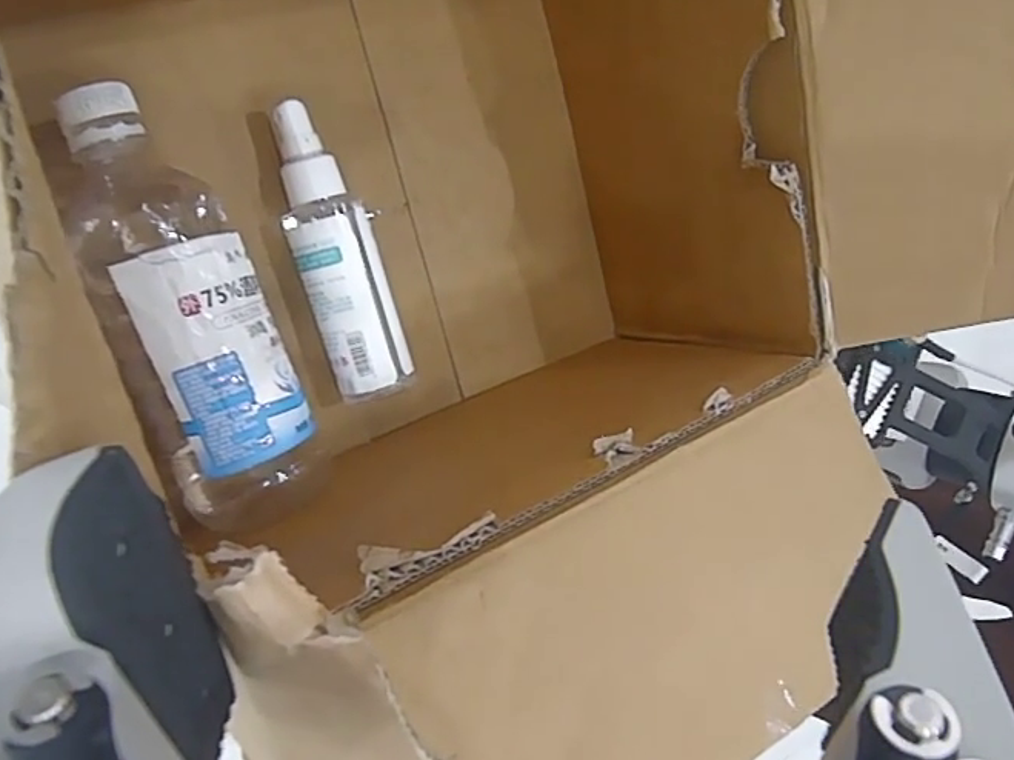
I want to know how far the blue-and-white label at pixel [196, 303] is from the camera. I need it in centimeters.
27.8 cm
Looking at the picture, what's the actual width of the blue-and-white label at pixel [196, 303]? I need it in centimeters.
4.9 cm
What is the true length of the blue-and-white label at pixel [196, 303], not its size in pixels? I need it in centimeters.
9.0 cm
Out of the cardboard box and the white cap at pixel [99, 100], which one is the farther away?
the cardboard box
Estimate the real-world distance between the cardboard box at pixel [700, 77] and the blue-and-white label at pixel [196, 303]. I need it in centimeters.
24.5 cm
